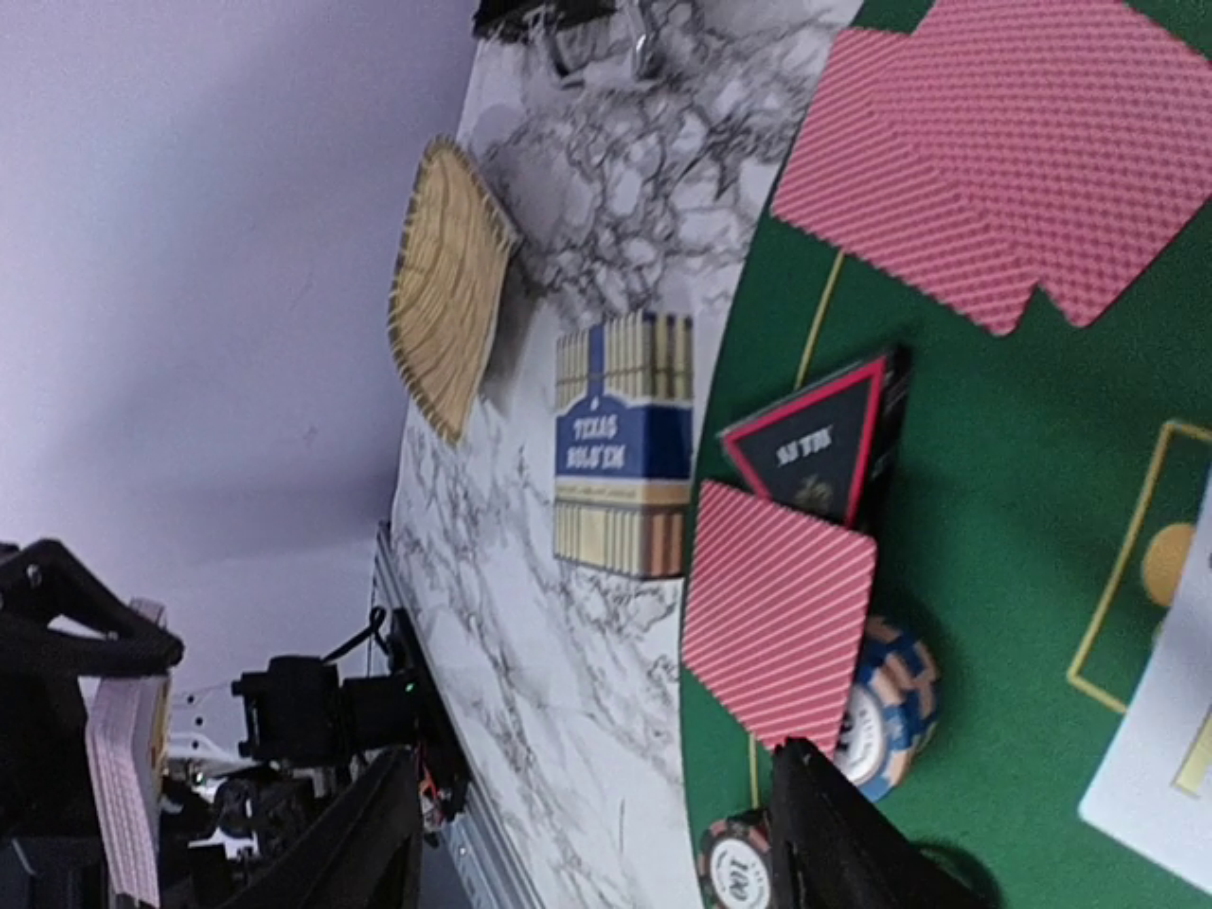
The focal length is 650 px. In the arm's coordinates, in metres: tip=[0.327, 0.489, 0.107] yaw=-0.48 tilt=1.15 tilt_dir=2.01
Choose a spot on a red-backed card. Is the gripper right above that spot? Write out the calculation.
Red-backed card: pixel (781, 578)
Going straight down, the gripper lands at: (876, 700)
Error right in the picture ≈ -0.032 m
Error up in the picture ≈ 0.027 m
Picture right, in the arm's axes = (cos(yaw), sin(yaw)) = (cos(-0.48), sin(-0.48)) = (0.887, -0.462)
Picture up, in the arm's axes = (-sin(yaw), cos(yaw)) = (0.462, 0.887)
Move = error right × picture right + error up × picture up = -0.032 × (0.887, -0.462) + 0.027 × (0.462, 0.887) = (-0.016, 0.039) m
Target = tip + move = (0.327, 0.489) + (-0.016, 0.039) = (0.311, 0.528) m
Length of the move = √((-0.016)² + 0.039²) = 0.042 m
Lined up (within 0.02 m)? 0.042 ≥ 0.02, so no
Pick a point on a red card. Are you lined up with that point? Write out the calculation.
Red card: pixel (1063, 112)
Going straight down, the gripper lands at: (876, 700)
Error right in the picture ≈ 0.058 m
Error up in the picture ≈ 0.123 m
Picture right, in the arm's axes = (cos(yaw), sin(yaw)) = (cos(-0.48), sin(-0.48)) = (0.887, -0.462)
Picture up, in the arm's axes = (-sin(yaw), cos(yaw)) = (0.462, 0.887)
Move = error right × picture right + error up × picture up = 0.058 × (0.887, -0.462) + 0.123 × (0.462, 0.887) = (0.108, 0.082) m
Target = tip + move = (0.327, 0.489) + (0.108, 0.082) = (0.435, 0.571) m
Length of the move = √(0.108² + 0.082²) = 0.136 m
Lined up (within 0.02 m)? 0.136 ≥ 0.02, so no
